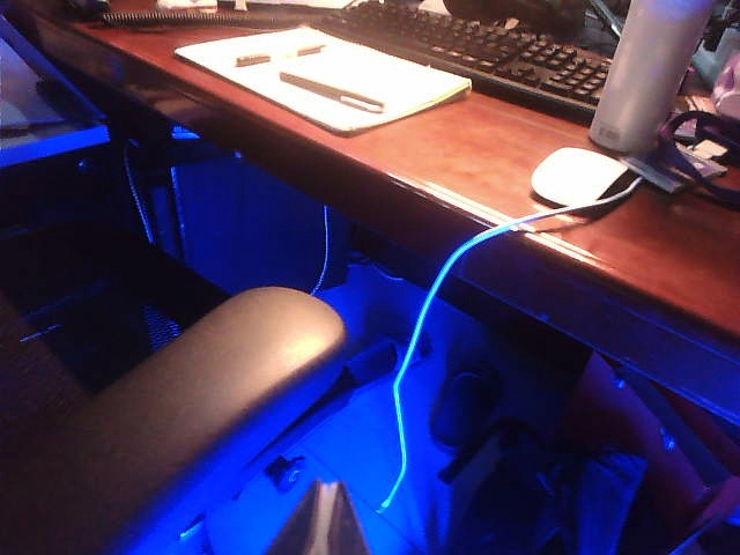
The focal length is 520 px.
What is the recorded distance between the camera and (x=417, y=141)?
510 millimetres

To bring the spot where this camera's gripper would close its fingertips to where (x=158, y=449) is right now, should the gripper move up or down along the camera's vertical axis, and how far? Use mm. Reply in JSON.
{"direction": "down", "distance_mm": 52}

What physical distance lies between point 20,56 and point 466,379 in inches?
44.64

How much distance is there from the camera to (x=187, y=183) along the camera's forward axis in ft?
3.67

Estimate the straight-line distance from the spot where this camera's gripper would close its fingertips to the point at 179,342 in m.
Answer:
0.27

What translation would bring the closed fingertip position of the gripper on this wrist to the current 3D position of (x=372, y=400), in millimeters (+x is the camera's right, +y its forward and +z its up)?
(-8, 1170, -256)

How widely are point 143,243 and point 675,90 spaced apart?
70.8 cm

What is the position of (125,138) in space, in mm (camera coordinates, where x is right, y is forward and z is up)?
(-464, 962, 257)

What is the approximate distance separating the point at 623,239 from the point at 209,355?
1.004ft

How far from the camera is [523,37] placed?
70.1 centimetres

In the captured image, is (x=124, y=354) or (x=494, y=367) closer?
(x=124, y=354)

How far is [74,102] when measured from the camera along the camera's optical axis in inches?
33.78

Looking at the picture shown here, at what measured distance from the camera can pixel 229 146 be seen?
581 mm

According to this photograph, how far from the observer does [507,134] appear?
0.54m

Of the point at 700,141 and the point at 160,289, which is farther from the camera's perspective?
the point at 160,289

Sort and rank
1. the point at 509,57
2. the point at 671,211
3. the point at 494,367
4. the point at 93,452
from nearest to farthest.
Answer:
the point at 93,452 → the point at 671,211 → the point at 509,57 → the point at 494,367

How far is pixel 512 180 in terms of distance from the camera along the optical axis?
45.9 centimetres

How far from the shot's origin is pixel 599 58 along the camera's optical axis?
0.68 m

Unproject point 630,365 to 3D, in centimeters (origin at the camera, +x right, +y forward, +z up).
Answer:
(17.8, 37.4, -6.2)

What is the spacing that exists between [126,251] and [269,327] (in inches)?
20.19

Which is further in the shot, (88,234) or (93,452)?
(88,234)

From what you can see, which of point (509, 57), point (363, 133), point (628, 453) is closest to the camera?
point (363, 133)

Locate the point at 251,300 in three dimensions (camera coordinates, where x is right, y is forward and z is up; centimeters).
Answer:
(-9.3, 37.9, -1.5)

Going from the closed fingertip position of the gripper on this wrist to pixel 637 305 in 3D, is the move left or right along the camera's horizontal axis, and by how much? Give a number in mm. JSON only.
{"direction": "right", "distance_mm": 180}

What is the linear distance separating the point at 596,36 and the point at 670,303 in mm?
729

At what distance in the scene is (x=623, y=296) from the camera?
1.162 ft

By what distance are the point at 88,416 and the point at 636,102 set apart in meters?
0.52
